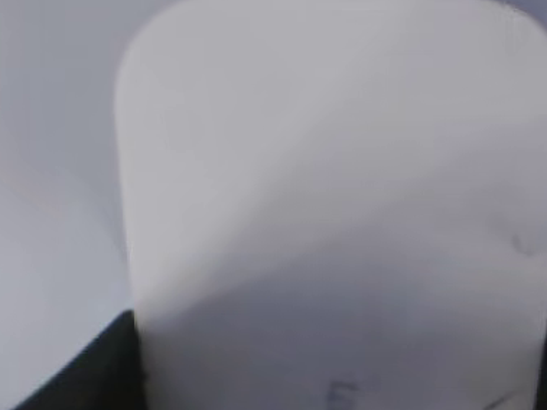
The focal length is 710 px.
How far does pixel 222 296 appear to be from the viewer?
10.7 cm

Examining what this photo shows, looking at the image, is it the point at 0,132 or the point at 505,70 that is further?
the point at 0,132

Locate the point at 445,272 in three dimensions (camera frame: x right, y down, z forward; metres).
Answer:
(0.025, 0.010, 0.101)

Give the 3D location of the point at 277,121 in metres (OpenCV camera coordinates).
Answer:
(0.001, -0.011, 0.097)

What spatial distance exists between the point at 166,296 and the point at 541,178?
0.187 ft

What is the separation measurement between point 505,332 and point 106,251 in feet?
0.24

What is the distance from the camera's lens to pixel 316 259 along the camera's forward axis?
103 millimetres

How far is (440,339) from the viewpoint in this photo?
104 mm

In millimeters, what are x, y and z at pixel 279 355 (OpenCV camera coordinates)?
(1, 23, 109)

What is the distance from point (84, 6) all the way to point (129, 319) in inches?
1.92

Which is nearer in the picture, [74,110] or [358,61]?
[358,61]

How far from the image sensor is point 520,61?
0.09 m

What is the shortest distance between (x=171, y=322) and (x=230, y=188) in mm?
24

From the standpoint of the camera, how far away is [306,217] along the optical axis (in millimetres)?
101

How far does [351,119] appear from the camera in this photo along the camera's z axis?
9.6 centimetres

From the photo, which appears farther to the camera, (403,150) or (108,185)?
(108,185)

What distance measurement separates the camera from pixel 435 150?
96 millimetres

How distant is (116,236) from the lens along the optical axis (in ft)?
0.43

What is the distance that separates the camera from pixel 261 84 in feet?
0.32

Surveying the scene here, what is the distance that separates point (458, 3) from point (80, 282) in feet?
0.28

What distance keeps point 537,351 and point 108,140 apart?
0.08 metres
